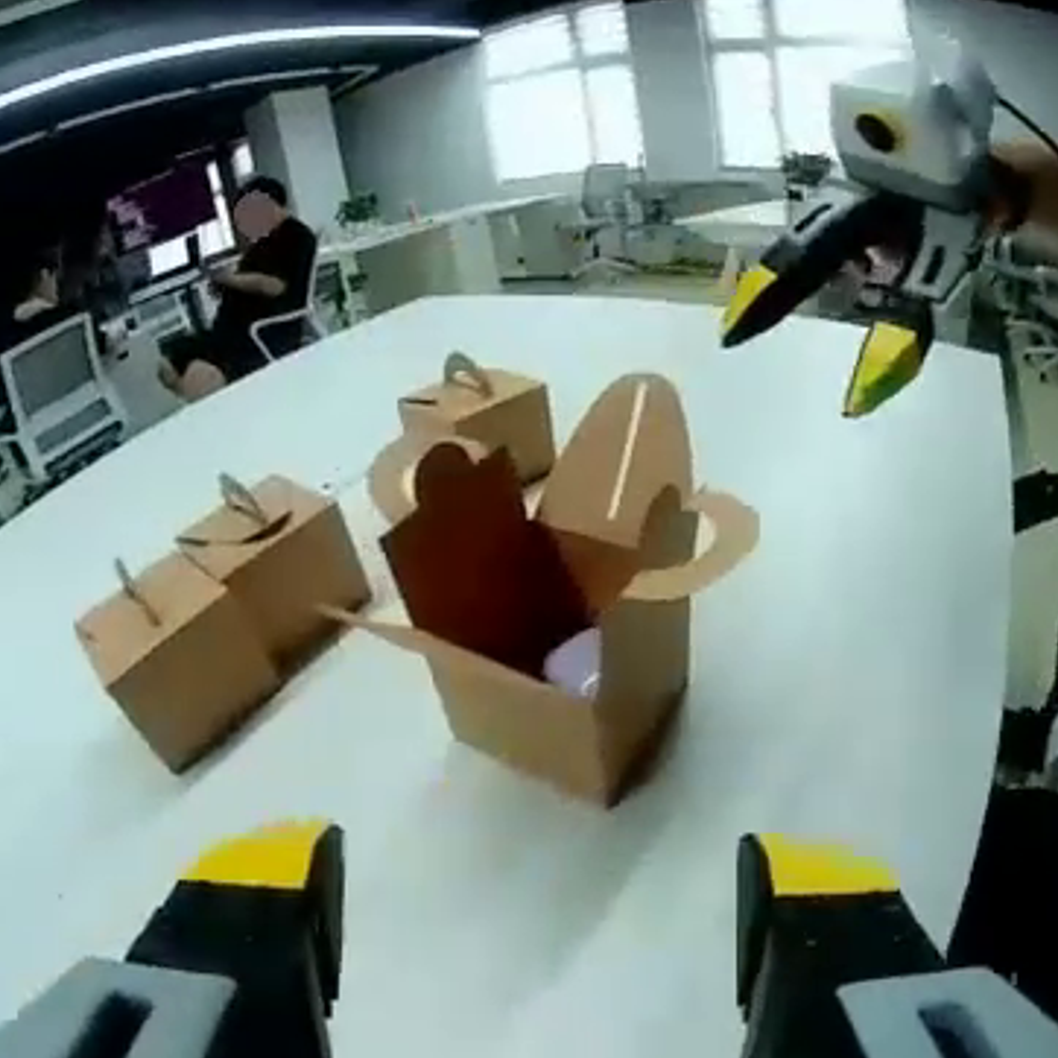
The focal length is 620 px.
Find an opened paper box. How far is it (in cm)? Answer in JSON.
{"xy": [553, 609], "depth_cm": 34.8}
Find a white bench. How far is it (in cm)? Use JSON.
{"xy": [714, 1033], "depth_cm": 18.0}
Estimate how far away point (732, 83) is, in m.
3.32
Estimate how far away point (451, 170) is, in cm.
492.9
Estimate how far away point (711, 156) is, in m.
3.74
